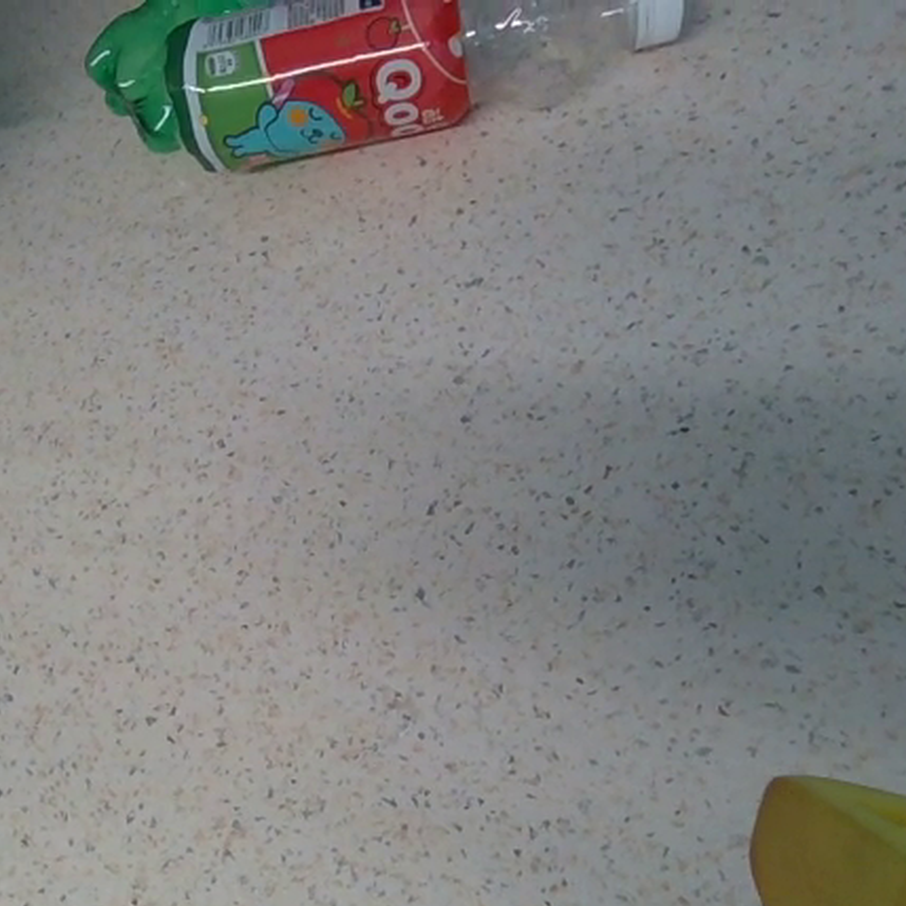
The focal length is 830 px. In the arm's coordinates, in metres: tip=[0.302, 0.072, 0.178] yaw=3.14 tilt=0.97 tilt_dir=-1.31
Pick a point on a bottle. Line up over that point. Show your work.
Bottle: pixel (241, 83)
Spot straight below the gripper: (560, 882)
Error right in the image ≈ -0.080 m
Error up in the image ≈ 0.298 m
Image right, in the arm's axes = (cos(yaw), sin(yaw)) = (cos(3.14), sin(3.14)) = (-1.000, 0.002)
Image up, in the arm's axes = (-sin(yaw), cos(yaw)) = (-0.002, -1.000)
Move = error right × image right + error up × image up = -0.080 × (-1.000, 0.002) + 0.298 × (-0.002, -1.000) = (0.079, -0.298) m
Goal = tip + move = (0.302, 0.072) + (0.079, -0.298) = (0.381, -0.226) m
Length of the move = √(0.079² + (-0.298)²) = 0.308 m
Lined up to begin with (within 0.02 m)? 0.308 ≥ 0.02, so no
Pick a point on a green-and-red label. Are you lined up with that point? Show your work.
Green-and-red label: pixel (294, 79)
Spot straight below the gripper: (560, 882)
Error right in the image ≈ -0.058 m
Error up in the image ≈ 0.295 m
Image right, in the arm's axes = (cos(yaw), sin(yaw)) = (cos(3.14), sin(3.14)) = (-1.000, 0.002)
Image up, in the arm's axes = (-sin(yaw), cos(yaw)) = (-0.002, -1.000)
Move = error right × image right + error up × image up = -0.058 × (-1.000, 0.002) + 0.295 × (-0.002, -1.000) = (0.057, -0.295) m
Goal = tip + move = (0.302, 0.072) + (0.057, -0.295) = (0.359, -0.223) m
Length of the move = √(0.057² + (-0.295)²) = 0.300 m
Lined up (within 0.02 m)? 0.300 ≥ 0.02, so no
